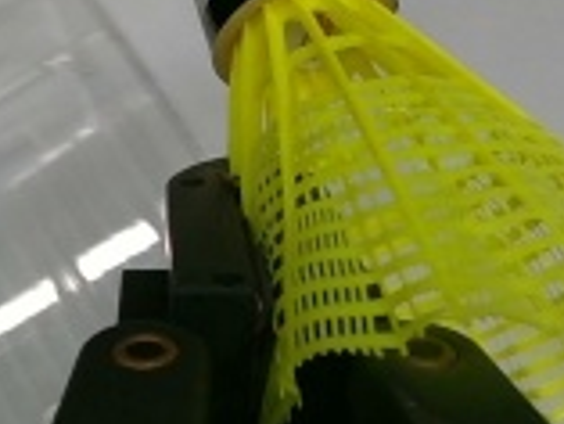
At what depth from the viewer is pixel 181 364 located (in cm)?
7.1

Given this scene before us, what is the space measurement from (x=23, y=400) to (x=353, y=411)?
21.1cm

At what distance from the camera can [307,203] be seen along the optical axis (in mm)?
85

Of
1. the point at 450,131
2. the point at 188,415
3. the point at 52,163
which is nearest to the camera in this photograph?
the point at 188,415

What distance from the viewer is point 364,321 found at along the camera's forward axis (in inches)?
3.11

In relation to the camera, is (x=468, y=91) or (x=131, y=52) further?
(x=131, y=52)

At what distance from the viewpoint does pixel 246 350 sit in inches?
3.17

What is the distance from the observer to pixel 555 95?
0.298 metres

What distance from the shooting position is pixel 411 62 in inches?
3.67

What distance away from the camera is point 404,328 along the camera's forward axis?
0.254ft

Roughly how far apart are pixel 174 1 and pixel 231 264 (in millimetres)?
243

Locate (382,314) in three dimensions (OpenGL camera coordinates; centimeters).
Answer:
(1.0, -1.0, -8.0)

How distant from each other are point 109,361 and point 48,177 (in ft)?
0.742

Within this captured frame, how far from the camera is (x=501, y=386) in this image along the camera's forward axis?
0.074 m

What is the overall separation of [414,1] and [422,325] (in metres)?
0.252

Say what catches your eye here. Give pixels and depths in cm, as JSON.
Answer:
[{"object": "yellow shuttlecock", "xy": [465, 235], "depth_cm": 8.2}]

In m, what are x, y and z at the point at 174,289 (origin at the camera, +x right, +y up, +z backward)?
(-0.011, -0.008, -0.080)

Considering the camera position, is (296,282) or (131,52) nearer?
(296,282)
